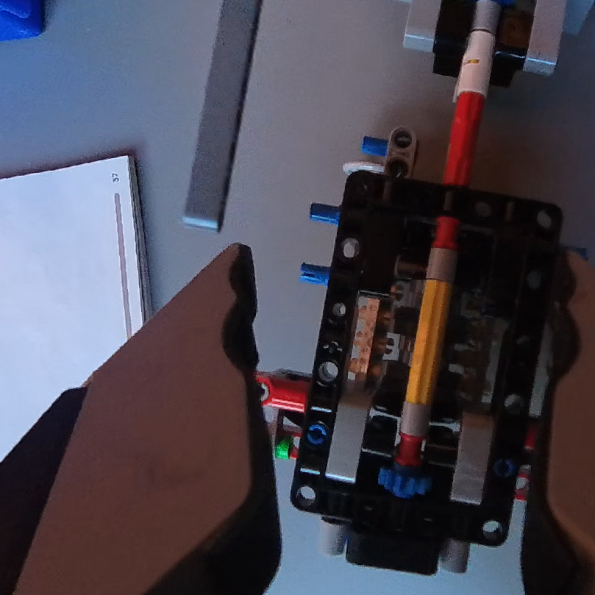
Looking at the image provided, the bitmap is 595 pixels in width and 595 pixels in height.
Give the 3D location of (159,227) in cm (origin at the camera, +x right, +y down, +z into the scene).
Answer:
(-4.9, -2.6, 23.8)

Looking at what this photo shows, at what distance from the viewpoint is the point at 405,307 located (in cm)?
15.2

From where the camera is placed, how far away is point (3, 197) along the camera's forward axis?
0.856 ft

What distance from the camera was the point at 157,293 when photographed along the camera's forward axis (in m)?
0.239

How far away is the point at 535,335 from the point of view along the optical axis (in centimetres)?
14.5

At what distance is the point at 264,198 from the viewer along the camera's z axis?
222mm

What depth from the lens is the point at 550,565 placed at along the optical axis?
0.221ft

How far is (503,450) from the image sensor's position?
0.467 feet

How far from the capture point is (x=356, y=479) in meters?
0.148

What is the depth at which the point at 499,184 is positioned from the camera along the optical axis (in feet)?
0.623
